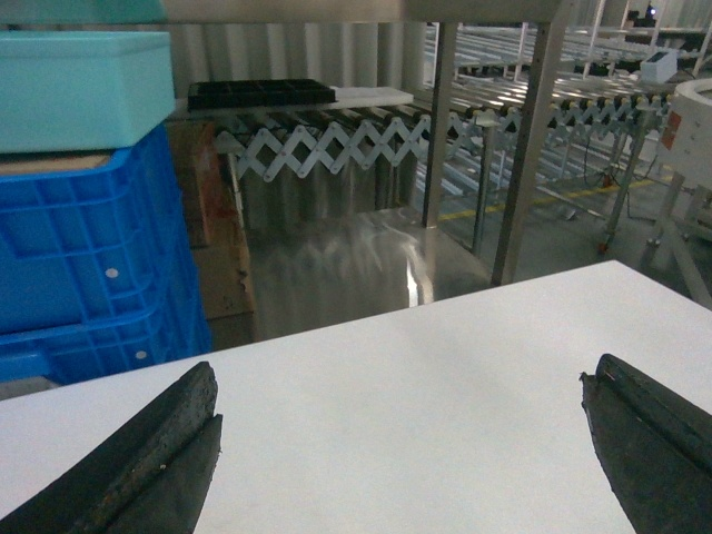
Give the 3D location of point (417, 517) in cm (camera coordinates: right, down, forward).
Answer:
(4.0, 18.8, 35.0)

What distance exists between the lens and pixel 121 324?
0.468 m

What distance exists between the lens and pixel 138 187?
0.466 metres

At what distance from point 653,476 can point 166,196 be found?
0.618 meters

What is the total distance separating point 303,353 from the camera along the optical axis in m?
0.510

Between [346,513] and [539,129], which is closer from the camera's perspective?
[346,513]

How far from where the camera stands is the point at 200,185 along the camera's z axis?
0.788 meters

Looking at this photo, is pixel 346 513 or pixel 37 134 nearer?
pixel 346 513

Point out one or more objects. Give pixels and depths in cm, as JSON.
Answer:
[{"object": "teal box", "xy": [83, 83], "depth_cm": 42.5}]

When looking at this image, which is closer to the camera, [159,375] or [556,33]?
[159,375]

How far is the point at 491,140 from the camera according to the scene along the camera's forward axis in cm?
156.0

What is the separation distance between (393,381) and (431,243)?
0.843 meters

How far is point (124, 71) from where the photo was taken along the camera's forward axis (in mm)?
431

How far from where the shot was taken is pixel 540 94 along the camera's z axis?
2.911 ft

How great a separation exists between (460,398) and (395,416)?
0.228ft

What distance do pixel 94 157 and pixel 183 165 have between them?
0.985 feet

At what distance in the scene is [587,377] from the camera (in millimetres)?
103

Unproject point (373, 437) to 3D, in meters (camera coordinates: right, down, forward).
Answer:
(0.006, 0.148, 0.415)
